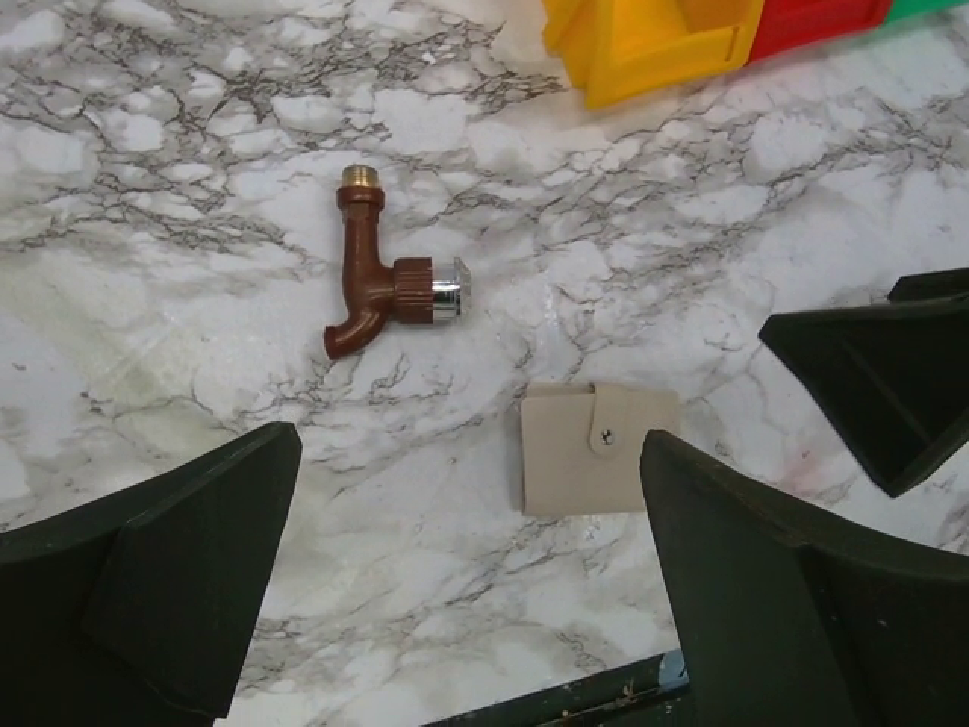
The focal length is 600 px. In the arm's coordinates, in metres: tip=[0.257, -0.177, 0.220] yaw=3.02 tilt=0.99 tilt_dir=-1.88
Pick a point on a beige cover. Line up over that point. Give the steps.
Beige cover: pixel (583, 432)
Going straight down, the gripper lands at: (384, 433)
Offset right in the picture ~ 0.116 m
Offset up in the picture ~ 0.000 m
Picture right, in the arm's axes = (cos(yaw), sin(yaw)) = (cos(3.02), sin(3.02)) = (-0.993, 0.121)
Picture up, in the arm's axes = (-sin(yaw), cos(yaw)) = (-0.121, -0.993)
Move = offset right * picture right + offset up * picture up = 0.116 * (-0.993, 0.121) + 0.000 * (-0.121, -0.993) = (-0.115, 0.014) m
New position = tip + move = (0.257, -0.177) + (-0.115, 0.014) = (0.142, -0.163) m
Distance to move = sqrt((-0.115)**2 + 0.014**2) = 0.116 m
Lined up before moving (within 0.02 m)? 0.116 >= 0.02, so no
